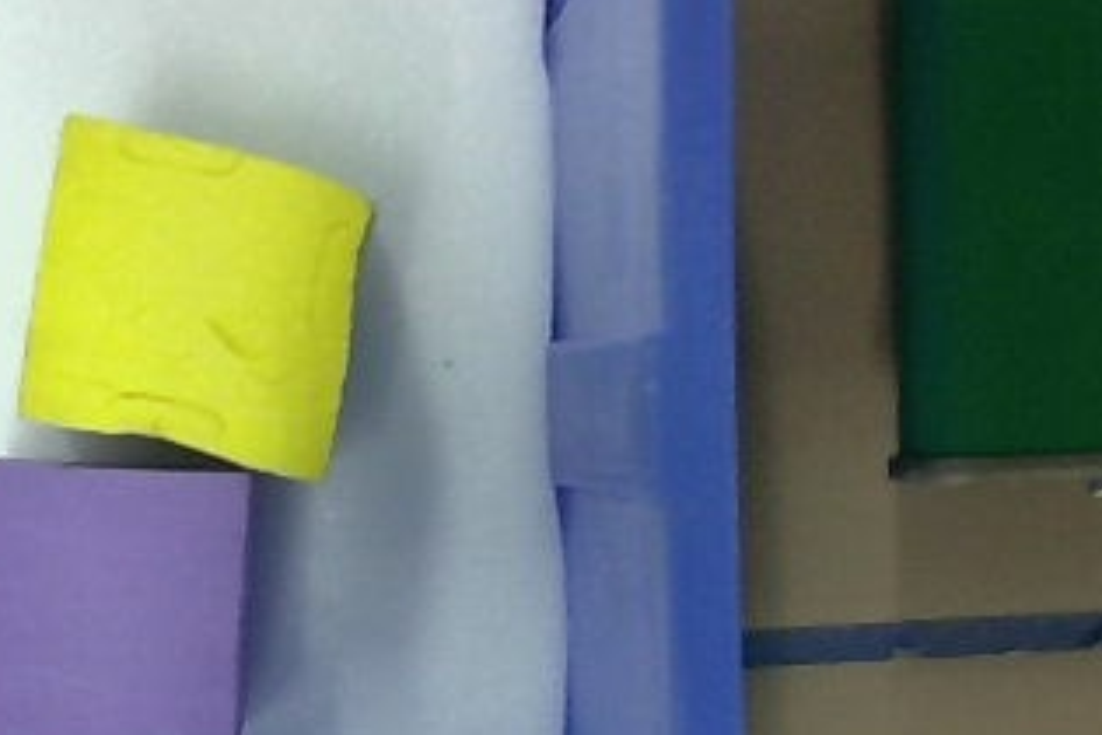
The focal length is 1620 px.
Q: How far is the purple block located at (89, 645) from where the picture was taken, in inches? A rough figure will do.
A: 12 inches
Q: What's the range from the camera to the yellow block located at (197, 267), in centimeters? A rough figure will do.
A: 31 centimeters
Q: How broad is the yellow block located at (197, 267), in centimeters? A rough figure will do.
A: 6 centimeters
